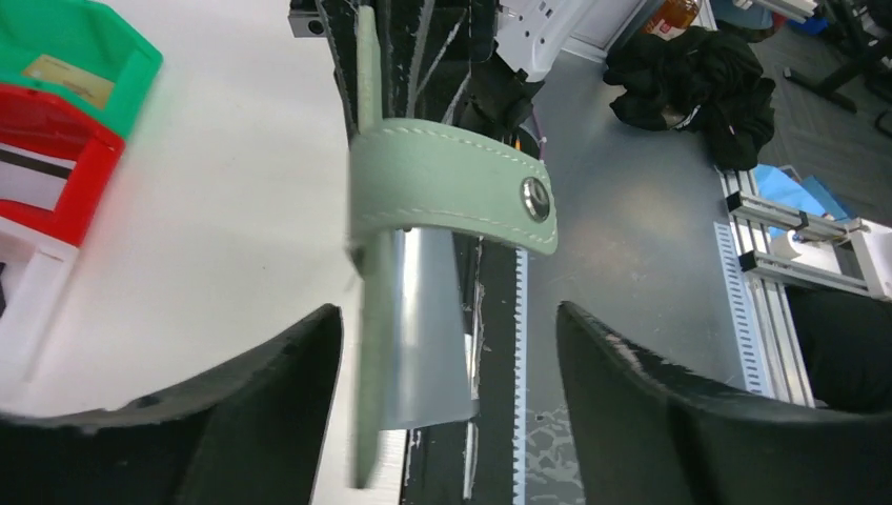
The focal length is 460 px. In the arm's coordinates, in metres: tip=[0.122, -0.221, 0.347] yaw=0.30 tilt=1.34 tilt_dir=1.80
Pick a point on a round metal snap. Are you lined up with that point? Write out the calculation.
Round metal snap: at (533, 194)
Spot straight below the gripper: (447, 310)
Gap right in the image ~ 0.000 m
Gap up in the image ~ 0.004 m
Image right, in the arm's axes = (cos(yaw), sin(yaw)) = (cos(0.30), sin(0.30)) = (0.955, 0.296)
Image up, in the arm's axes = (-sin(yaw), cos(yaw)) = (-0.296, 0.955)
Move = gap right * image right + gap up * image up = 0.000 * (0.955, 0.296) + 0.004 * (-0.296, 0.955) = (-0.001, 0.004) m
New position = tip + move = (0.122, -0.221) + (-0.001, 0.004) = (0.121, -0.217) m
Distance to move = sqrt((-0.001)**2 + 0.004**2) = 0.004 m
Lined up (within 0.02 m)? 0.004 < 0.02, so yes
